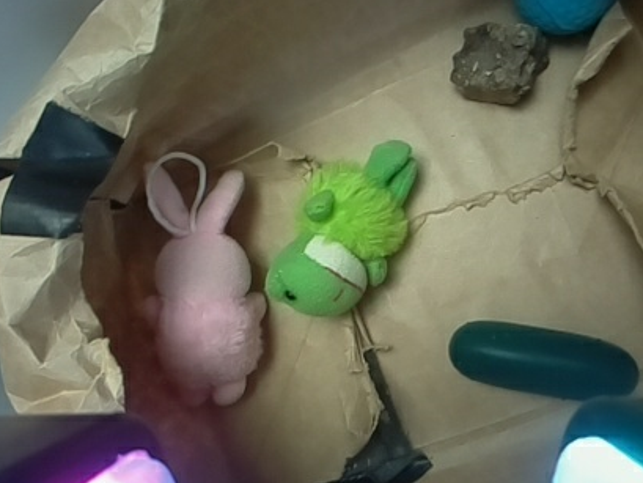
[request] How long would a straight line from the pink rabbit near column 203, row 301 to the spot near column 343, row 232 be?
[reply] 61 mm
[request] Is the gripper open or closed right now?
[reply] Open, with fingers apart
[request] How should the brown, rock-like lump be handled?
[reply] Grip firmly around its uneven sides
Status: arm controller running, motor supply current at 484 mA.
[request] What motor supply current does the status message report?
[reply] The status message reports a motor supply current of 484 mA.
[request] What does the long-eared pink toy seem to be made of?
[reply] It seems to be made of soft, plush fabric.
